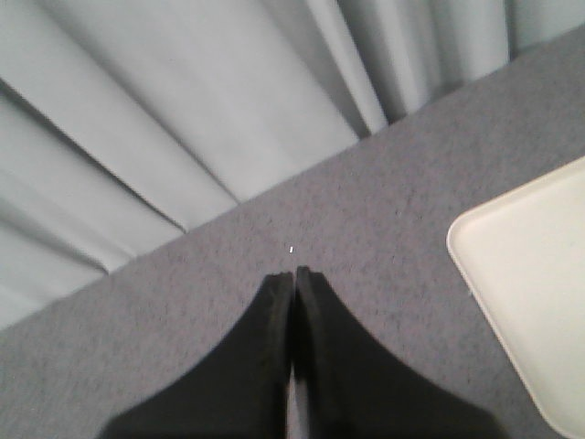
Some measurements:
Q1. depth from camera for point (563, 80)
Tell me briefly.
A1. Roughly 52.7 cm from the viewpoint.

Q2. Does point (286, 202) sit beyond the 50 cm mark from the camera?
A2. yep

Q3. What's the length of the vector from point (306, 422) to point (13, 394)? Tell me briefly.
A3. The distance is about 69.1 cm.

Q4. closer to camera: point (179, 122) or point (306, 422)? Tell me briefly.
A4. It looks like point (306, 422) is nearer.

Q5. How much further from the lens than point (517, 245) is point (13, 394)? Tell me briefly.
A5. About 18.2 cm further away.

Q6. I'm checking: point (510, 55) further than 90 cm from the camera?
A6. nope

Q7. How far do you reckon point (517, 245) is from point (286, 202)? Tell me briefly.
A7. Somewhere around 28.6 cm.

